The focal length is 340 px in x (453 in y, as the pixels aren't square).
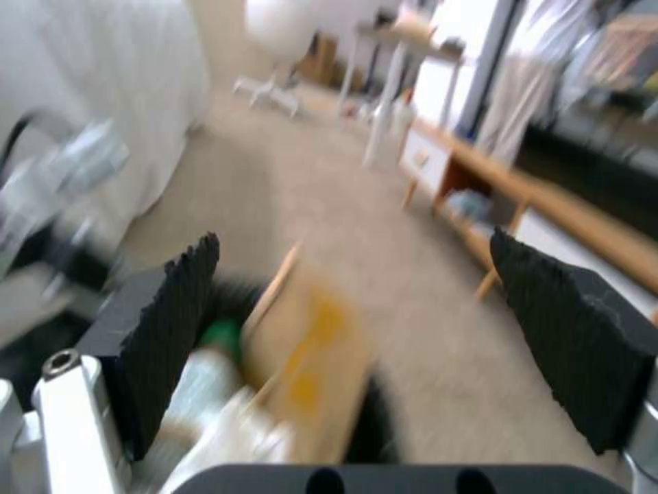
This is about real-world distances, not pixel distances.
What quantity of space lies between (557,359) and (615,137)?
3076 mm

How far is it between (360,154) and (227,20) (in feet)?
5.175

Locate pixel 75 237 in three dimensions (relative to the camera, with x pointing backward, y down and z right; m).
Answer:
(-0.215, -0.004, -0.164)

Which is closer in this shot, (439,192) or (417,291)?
(417,291)

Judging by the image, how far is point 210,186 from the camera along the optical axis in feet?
4.641

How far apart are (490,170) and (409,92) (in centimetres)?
352.2

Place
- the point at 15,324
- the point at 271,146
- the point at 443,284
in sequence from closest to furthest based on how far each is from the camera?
the point at 15,324 < the point at 443,284 < the point at 271,146

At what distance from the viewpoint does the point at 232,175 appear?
157.6 centimetres

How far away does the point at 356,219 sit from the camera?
1.624 m

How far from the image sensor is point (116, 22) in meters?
0.825

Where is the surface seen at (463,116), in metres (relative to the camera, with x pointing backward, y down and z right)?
(-3.489, -1.023, 1.412)

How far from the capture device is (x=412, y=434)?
760 mm

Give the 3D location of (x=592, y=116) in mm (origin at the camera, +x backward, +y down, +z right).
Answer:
(-2504, -738, 1995)

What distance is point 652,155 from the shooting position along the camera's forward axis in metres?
2.161

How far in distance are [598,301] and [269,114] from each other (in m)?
2.856

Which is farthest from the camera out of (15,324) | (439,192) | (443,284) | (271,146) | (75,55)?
(271,146)

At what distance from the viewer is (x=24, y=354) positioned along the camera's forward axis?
206 mm

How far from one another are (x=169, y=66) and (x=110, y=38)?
51.3 cm

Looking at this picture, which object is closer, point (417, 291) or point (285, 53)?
point (417, 291)

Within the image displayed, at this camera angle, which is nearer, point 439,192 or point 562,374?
point 562,374

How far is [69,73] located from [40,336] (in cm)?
60.7

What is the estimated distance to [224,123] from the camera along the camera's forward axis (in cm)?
220.0

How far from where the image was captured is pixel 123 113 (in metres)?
0.876
